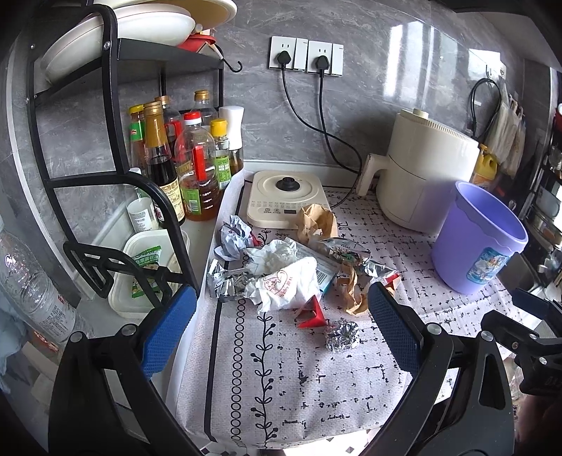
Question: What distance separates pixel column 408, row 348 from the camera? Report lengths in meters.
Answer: approximately 0.064 m

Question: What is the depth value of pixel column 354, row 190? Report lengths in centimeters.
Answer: approximately 57.9 cm

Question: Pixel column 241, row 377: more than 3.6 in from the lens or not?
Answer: yes

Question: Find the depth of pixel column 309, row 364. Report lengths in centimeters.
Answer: approximately 22.4 cm

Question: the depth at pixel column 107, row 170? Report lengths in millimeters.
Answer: approximately 299 mm

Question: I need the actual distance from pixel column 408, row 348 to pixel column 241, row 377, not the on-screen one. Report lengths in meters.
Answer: approximately 0.216 m

